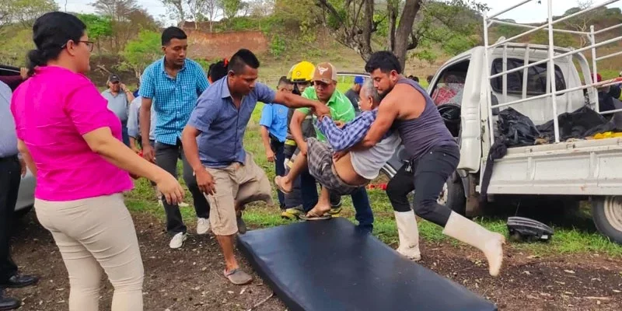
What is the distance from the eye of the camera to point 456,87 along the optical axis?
6488 mm

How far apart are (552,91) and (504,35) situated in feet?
6.17

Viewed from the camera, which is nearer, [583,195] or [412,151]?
[412,151]

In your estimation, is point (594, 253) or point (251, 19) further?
point (251, 19)

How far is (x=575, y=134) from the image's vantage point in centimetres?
516

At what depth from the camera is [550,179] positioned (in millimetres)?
4652

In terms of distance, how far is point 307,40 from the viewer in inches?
455

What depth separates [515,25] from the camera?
19.1 feet

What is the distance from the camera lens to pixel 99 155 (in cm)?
221

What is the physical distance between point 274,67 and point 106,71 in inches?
454

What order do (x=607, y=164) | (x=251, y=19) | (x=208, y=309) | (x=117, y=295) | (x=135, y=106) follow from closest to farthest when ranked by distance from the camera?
(x=117, y=295) < (x=208, y=309) < (x=607, y=164) < (x=135, y=106) < (x=251, y=19)

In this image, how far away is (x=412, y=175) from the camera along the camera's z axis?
384 cm

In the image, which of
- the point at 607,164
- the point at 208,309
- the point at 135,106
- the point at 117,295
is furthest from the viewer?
the point at 135,106

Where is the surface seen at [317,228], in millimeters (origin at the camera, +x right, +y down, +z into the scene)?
(55, 606, 4297)

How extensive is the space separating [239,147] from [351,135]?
844mm

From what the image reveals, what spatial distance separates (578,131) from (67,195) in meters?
4.76

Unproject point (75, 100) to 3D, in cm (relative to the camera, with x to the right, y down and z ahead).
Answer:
(-98, -23, 217)

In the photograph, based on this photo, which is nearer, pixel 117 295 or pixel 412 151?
pixel 117 295

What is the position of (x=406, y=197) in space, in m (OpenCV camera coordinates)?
(0.72, 0.31, 3.92)

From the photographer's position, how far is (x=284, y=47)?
40062 millimetres

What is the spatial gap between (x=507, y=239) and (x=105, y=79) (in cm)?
2688

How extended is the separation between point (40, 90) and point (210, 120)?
1.33 metres

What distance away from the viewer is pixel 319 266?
3.51 metres
